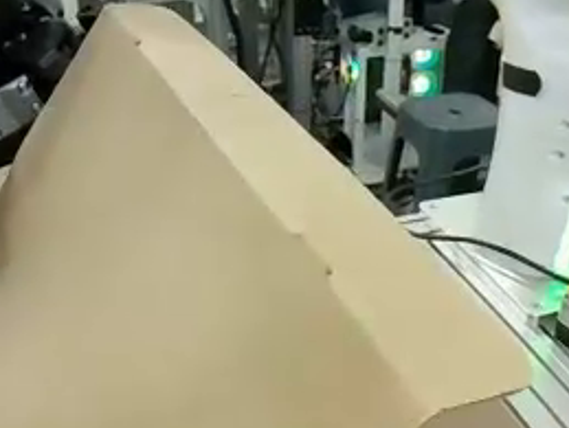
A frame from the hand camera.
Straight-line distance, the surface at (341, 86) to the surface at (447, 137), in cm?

It's about 68.6 centimetres.

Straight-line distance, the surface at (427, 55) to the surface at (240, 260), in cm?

It's about 241.8 centimetres.

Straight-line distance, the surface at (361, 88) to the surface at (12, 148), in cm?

It's about 219.0 centimetres.

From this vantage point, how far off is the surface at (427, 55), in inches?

Looks like 97.6 inches.

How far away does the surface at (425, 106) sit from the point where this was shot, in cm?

That's 208.8 centimetres.

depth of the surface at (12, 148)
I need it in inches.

The surface at (12, 148) sits about 14.2 inches away.

